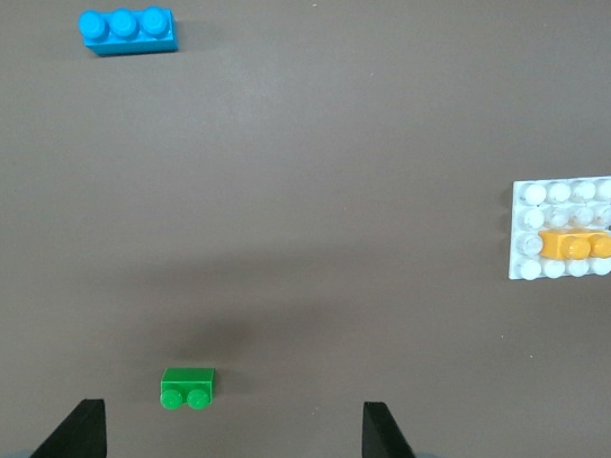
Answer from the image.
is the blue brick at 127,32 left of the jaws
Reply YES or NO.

YES

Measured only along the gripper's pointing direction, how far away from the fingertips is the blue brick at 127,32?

30.7 centimeters

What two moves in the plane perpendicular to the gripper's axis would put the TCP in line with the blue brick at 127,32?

left by 13.0 centimeters and up by 25.8 centimeters

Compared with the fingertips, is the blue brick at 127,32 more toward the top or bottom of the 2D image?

top

